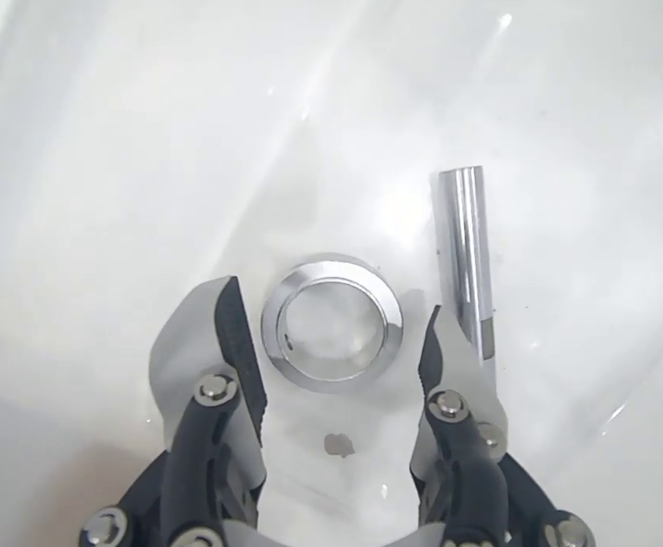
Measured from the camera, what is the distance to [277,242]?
0.137 meters

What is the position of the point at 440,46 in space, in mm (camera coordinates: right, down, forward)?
(35, -73, 128)

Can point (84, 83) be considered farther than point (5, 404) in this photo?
No

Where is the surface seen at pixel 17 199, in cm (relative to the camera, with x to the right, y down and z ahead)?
(-11.6, -2.8, 13.2)

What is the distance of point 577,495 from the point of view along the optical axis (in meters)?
0.170

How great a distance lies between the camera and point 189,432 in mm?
79

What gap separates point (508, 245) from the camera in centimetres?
14.1

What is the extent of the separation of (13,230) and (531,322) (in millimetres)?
202

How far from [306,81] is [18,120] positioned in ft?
0.335

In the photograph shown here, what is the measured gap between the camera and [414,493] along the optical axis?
0.521 ft

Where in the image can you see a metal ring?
[394, 326]

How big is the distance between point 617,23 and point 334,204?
112 millimetres

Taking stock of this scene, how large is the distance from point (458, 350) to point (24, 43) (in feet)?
0.572

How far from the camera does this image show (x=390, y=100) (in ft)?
0.428

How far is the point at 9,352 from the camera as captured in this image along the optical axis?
0.143 m

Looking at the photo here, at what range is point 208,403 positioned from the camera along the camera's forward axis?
0.086 m
